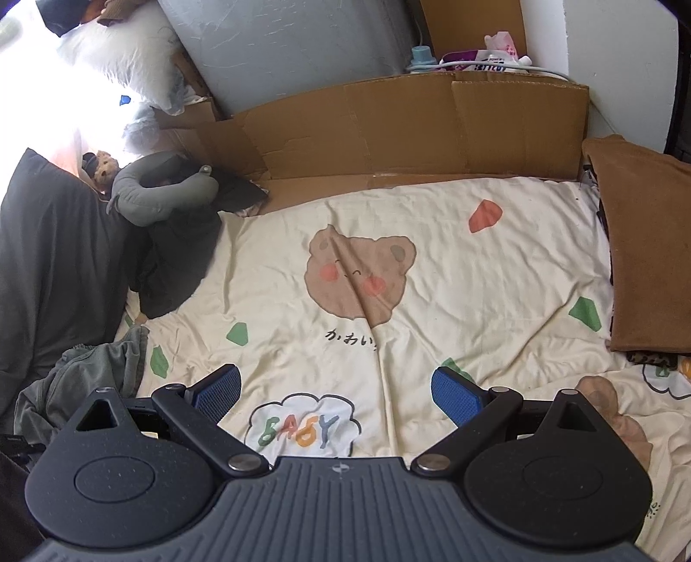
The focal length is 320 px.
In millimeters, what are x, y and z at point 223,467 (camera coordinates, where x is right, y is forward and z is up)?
(-24, 58, -37)

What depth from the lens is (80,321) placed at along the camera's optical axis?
61.3 centimetres

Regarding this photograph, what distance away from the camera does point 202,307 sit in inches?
24.55

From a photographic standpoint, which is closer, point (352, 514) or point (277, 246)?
point (352, 514)

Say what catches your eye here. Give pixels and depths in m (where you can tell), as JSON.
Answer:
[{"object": "cream bedsheet", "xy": [475, 302], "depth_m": 0.443}, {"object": "crumpled grey-green garment", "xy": [86, 375], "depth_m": 0.503}, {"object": "brown blanket", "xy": [647, 242]}, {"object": "grey neck pillow", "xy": [160, 190], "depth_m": 0.660}]

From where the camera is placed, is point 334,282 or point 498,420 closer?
point 498,420

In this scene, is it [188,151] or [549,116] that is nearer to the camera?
[549,116]

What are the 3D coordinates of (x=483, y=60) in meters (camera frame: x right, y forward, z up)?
(0.267, 0.437, 0.434)

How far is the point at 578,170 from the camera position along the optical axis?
1.516 ft

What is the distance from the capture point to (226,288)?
2.070ft

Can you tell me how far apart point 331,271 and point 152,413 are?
0.491 metres

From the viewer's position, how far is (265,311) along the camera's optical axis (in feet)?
1.864

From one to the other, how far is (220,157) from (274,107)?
0.847ft

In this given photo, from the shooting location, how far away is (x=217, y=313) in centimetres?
60.6

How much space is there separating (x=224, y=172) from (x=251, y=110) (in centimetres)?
21.8

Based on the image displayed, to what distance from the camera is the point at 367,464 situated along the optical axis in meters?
0.061

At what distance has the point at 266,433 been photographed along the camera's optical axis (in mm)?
440

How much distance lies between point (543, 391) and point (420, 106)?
52.8 cm
